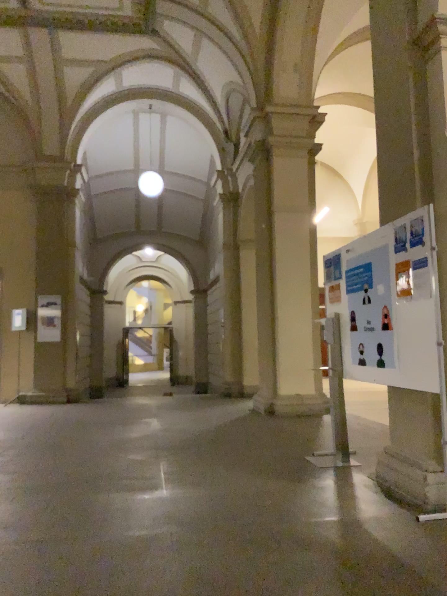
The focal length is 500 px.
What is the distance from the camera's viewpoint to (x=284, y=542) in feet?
8.77

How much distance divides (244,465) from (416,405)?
5.20ft

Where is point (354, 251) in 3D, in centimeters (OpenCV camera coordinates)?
(113, -35, 428)

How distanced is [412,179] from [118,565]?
3025mm

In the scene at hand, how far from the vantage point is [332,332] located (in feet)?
16.0

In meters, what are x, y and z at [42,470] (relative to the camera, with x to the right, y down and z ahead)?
(-1.54, 1.53, 4.25)

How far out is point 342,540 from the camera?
2691 mm

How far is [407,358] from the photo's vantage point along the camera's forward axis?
3541 mm

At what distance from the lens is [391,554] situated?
8.28 ft

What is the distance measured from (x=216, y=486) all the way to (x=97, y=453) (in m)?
1.58

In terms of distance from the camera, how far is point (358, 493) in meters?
3.48

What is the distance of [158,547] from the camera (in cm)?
265

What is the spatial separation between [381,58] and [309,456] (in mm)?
3475

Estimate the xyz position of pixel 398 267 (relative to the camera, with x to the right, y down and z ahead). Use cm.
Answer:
(126, -17, 356)

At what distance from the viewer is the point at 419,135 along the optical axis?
11.5 feet

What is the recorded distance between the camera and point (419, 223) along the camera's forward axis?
339 centimetres

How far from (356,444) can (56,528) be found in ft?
9.96
